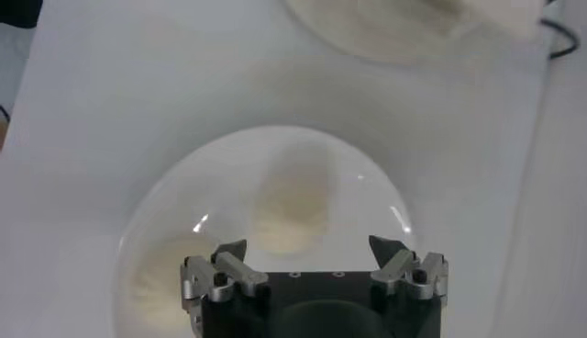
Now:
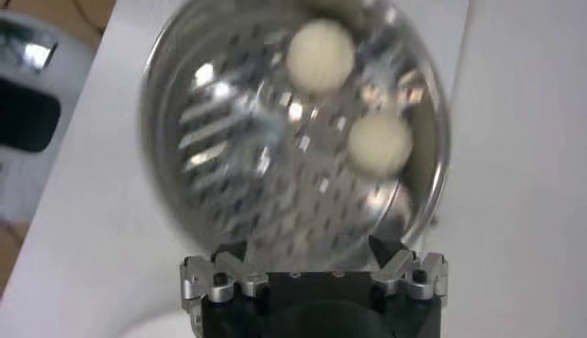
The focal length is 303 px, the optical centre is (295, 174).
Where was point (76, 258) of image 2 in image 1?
[118, 56]
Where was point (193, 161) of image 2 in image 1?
out of view
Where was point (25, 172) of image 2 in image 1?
[17, 55]
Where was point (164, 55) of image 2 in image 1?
out of view
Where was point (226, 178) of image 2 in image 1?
out of view
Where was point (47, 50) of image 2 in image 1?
out of view
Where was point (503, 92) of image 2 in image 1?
out of view
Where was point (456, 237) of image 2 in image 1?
out of view
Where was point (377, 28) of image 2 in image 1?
out of view
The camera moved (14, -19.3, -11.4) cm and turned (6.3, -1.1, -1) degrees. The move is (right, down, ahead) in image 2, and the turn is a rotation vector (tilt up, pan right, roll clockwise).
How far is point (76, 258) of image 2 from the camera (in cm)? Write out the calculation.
Match in image 1: (118, 56)
Lens distortion: small
Corrected for the turn = (118, 56) rotated by (-6.3, 1.1, 1) degrees = (134, 91)
Shift in y = 91 − 258 = -167 px
Pixels from centre = 91 − 174 = -83 px
Depth = (focal length × move down − pixels from centre × move ahead) / shift = (303 × (-19.3) − (-83) × (-11.4)) / (-167) = (-5847.9 − 946.2) / (-167) = -6794.1 / (-167) = 40.7 cm
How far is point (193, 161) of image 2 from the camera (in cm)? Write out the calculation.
Match in image 1: out of view, so can't triangulate
Depth by eye ≈ 31.1 cm
